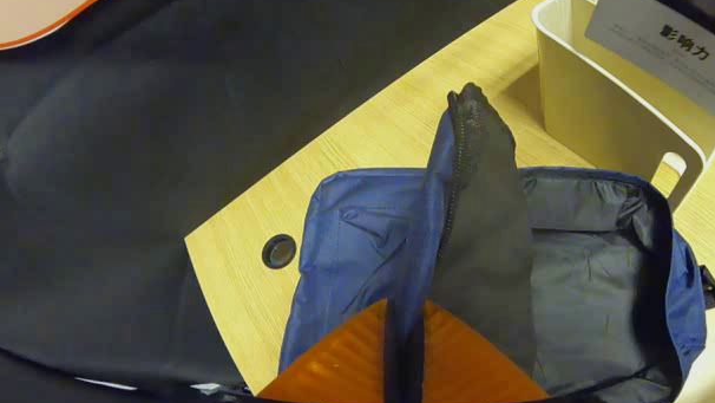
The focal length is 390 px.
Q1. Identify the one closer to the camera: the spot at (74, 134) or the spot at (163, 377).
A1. spot at (74, 134)

